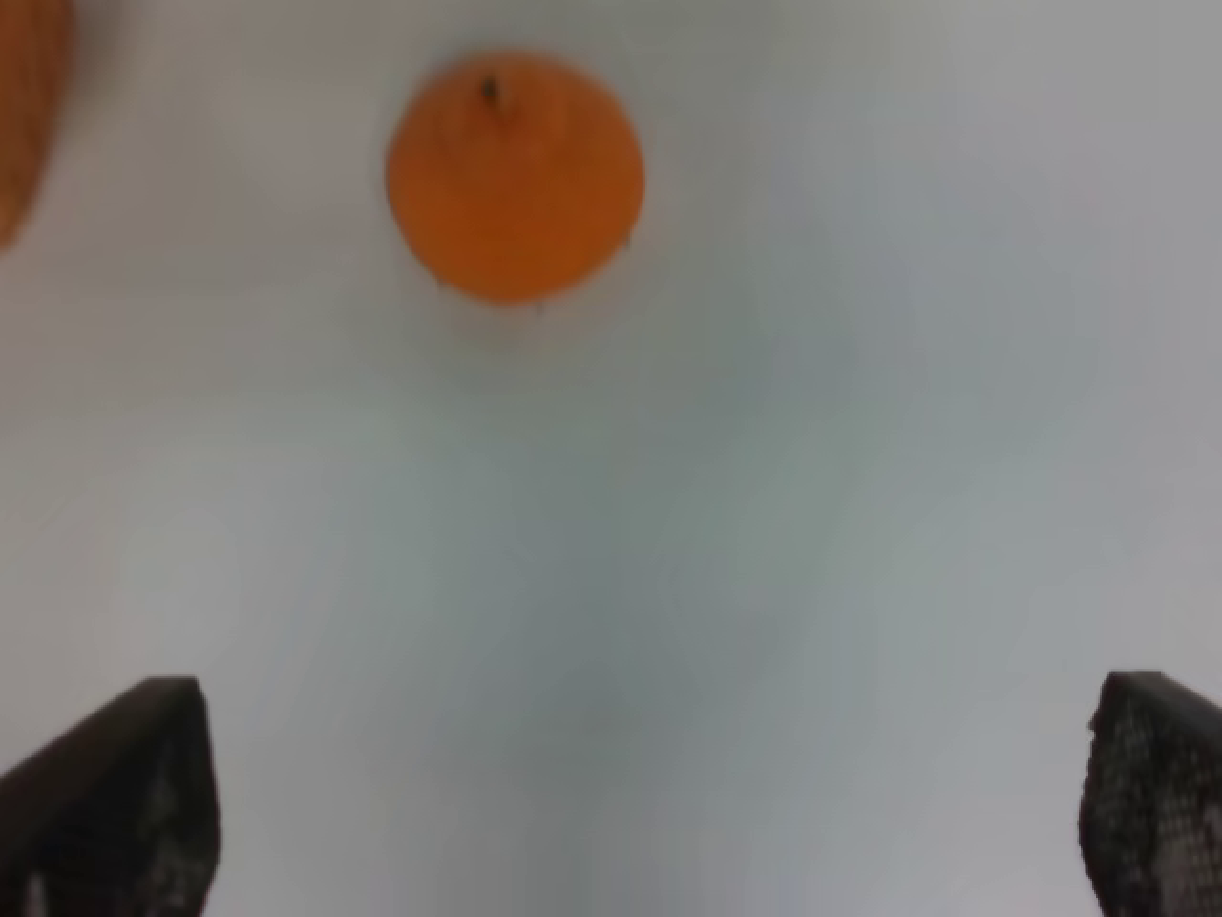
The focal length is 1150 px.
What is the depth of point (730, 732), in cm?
37.3
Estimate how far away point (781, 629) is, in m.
0.381
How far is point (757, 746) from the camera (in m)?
0.372
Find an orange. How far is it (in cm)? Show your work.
Pixel: (516, 167)
Edge pixels: (401, 231), (626, 118)
Size in the image = √((626 − 401)² + (231 − 118)²) = 252 px
True size ≈ 8.5 cm
Distance from the camera = focal length × true size / size in the image = 1150 × 8.5 / 252 = 38.8 cm
